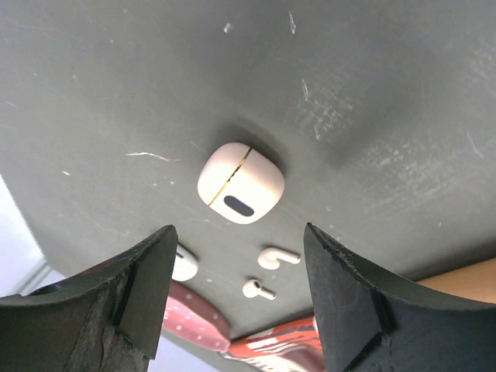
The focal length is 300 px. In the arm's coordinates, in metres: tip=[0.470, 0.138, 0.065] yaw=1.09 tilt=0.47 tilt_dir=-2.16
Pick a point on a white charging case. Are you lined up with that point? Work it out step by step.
White charging case: pixel (240, 182)
Spot straight below the gripper: (258, 201)
Gap right in the image ≈ -0.011 m
Gap up in the image ≈ 0.009 m
Image right, in the arm's axes = (cos(yaw), sin(yaw)) = (cos(1.09), sin(1.09)) = (0.462, 0.887)
Image up, in the arm's axes = (-sin(yaw), cos(yaw)) = (-0.887, 0.462)
Move = gap right · image right + gap up · image up = -0.011 · (0.462, 0.887) + 0.009 · (-0.887, 0.462) = (-0.013, -0.006) m
Goal = tip + move = (0.470, 0.138) + (-0.013, -0.006) = (0.457, 0.132) m
Distance to move = √((-0.013)² + (-0.006)²) = 0.014 m
Lined up (within 0.02 m)? 0.014 < 0.02, so yes
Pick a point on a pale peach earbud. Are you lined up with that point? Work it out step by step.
Pale peach earbud: pixel (269, 259)
Spot straight below the gripper: (258, 201)
Gap right in the image ≈ 0.005 m
Gap up in the image ≈ -0.082 m
Image right, in the arm's axes = (cos(yaw), sin(yaw)) = (cos(1.09), sin(1.09)) = (0.462, 0.887)
Image up, in the arm's axes = (-sin(yaw), cos(yaw)) = (-0.887, 0.462)
Move = gap right · image right + gap up · image up = 0.005 · (0.462, 0.887) + (-0.082) · (-0.887, 0.462) = (0.075, -0.033) m
Goal = tip + move = (0.470, 0.138) + (0.075, -0.033) = (0.545, 0.105) m
Distance to move = √(0.075² + (-0.033)²) = 0.082 m
Lined up (within 0.02 m)? 0.082 ≥ 0.02, so no
